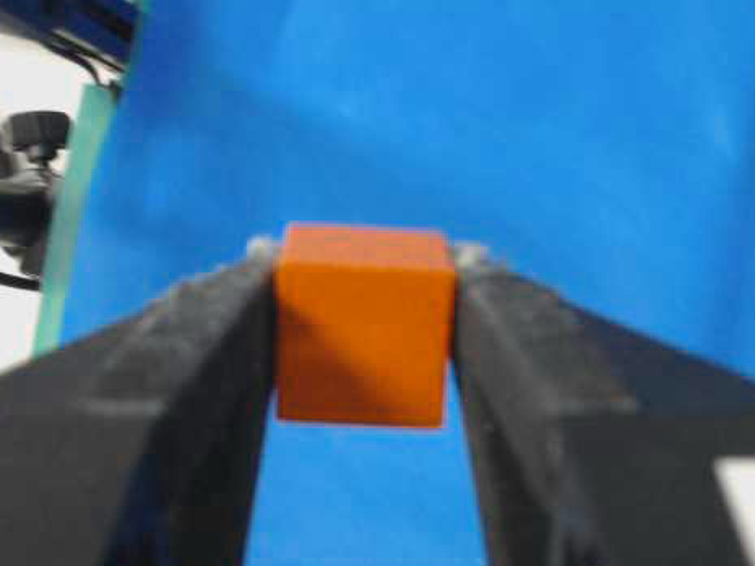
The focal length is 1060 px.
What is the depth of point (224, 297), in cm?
12.2
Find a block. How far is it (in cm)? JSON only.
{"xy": [362, 323], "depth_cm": 14.7}
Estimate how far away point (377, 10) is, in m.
0.385
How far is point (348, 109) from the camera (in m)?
0.384
